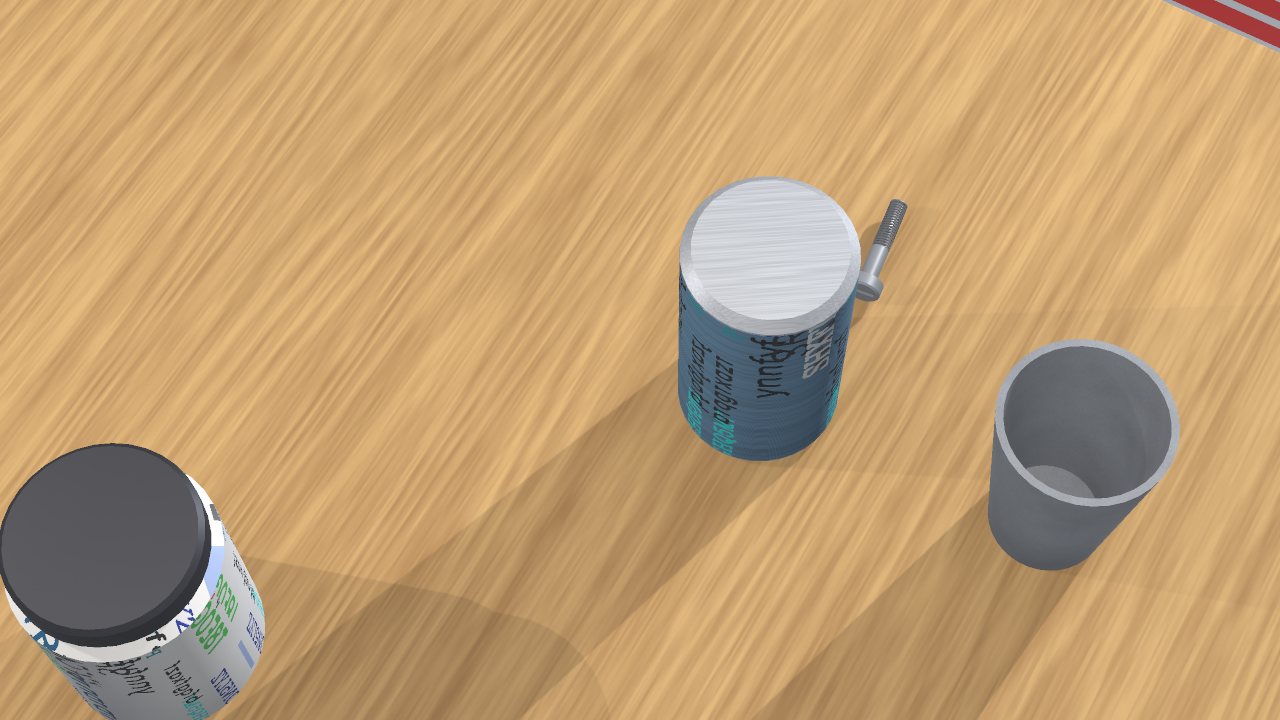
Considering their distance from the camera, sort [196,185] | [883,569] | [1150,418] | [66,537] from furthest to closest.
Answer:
[196,185] > [883,569] > [1150,418] > [66,537]

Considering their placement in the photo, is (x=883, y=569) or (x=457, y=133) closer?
(x=883, y=569)

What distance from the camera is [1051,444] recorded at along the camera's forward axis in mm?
839

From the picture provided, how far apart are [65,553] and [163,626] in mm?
42

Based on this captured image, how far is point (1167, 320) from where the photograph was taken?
88.6cm

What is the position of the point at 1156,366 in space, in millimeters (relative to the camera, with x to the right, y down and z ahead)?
(215, 3, 877)

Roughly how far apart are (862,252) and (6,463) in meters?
0.367

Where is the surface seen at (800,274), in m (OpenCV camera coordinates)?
(0.058, -0.031, 0.759)

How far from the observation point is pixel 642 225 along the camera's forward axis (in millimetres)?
909

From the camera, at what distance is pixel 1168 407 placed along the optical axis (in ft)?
2.517

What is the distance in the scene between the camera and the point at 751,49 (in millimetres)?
948

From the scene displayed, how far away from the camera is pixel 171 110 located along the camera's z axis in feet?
3.076

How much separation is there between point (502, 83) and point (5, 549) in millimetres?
326

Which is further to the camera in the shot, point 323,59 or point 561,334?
point 323,59

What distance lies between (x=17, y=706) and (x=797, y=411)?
1.061ft

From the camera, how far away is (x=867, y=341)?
0.884 meters

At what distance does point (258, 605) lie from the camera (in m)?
0.814
